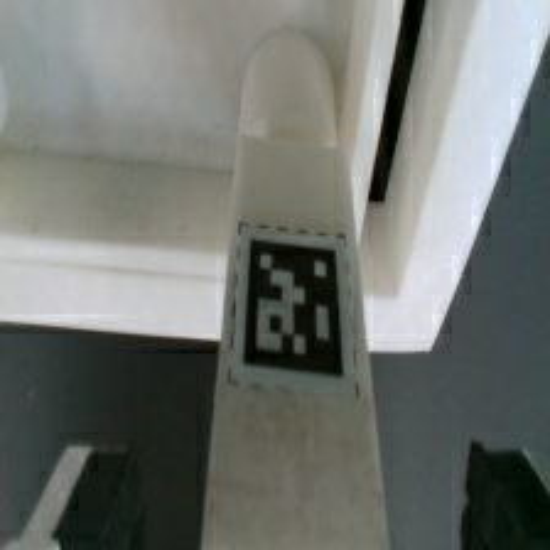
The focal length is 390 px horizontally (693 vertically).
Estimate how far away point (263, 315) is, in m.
0.080
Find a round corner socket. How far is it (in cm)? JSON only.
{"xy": [288, 87], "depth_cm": 11.7}
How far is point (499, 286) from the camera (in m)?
0.184
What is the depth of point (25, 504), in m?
0.285
